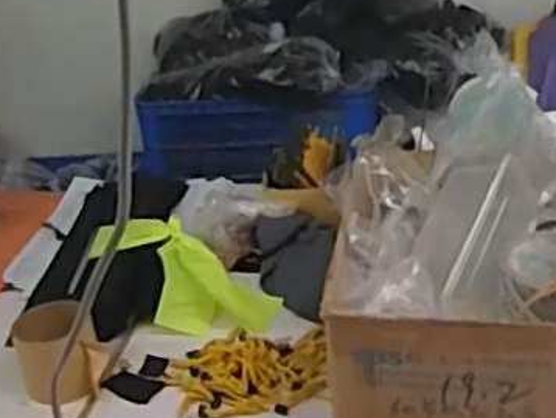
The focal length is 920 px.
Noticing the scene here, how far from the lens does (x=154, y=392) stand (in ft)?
3.10

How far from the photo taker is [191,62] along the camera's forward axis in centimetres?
250.7

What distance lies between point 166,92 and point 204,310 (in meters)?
1.46

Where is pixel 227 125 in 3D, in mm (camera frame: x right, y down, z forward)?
(-126, -208, 2299)

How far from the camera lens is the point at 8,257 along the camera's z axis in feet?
4.06

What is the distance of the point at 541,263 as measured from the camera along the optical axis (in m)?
0.88

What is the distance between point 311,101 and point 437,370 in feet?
4.69

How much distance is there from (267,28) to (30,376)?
5.319 ft

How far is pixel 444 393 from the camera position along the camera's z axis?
798 mm

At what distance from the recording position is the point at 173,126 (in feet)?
7.67

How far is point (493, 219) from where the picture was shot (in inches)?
33.99

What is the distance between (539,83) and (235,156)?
77.3 centimetres

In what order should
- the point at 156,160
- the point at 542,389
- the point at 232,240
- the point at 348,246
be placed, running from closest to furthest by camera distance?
the point at 542,389, the point at 348,246, the point at 232,240, the point at 156,160

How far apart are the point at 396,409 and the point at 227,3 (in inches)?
69.61

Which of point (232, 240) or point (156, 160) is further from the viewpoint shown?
point (156, 160)

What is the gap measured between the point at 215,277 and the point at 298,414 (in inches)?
8.59

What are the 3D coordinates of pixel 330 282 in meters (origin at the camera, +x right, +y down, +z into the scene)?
(0.047, 0.066, 0.834)

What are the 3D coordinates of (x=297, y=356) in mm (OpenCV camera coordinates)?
(20, 157, 973)

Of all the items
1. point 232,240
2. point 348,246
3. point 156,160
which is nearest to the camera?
point 348,246

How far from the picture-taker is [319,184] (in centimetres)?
118.2

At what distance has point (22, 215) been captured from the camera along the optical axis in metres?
1.32

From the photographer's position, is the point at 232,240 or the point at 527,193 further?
the point at 232,240
